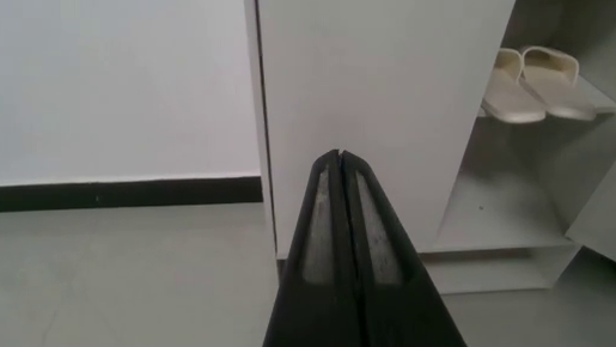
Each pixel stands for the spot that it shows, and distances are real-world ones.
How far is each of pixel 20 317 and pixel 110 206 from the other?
0.256 m

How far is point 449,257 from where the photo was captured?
74.3cm

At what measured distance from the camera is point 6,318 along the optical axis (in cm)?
67.5

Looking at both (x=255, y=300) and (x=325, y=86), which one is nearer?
(x=325, y=86)

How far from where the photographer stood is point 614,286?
0.733 meters

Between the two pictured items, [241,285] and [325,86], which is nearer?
[325,86]

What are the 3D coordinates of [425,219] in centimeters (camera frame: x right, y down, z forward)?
(16.8, 6.6, 56.4)

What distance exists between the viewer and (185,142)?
771 millimetres

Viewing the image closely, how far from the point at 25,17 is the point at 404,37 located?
58.4cm

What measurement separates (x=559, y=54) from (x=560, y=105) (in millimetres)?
107

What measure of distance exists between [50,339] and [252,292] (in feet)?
1.116

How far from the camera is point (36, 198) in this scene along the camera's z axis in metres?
0.820

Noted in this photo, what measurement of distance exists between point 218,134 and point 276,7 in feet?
1.454

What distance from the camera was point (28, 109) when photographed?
2.314ft

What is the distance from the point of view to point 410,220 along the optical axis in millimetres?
557

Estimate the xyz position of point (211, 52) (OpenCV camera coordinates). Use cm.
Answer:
(-16.1, -20.1, 65.8)

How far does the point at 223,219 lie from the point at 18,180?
16.61 inches

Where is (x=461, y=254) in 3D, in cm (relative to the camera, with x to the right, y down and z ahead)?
(29.0, 15.3, 74.3)

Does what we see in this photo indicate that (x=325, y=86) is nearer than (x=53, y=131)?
Yes

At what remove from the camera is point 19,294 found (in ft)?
2.325

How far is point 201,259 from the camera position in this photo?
0.759 meters
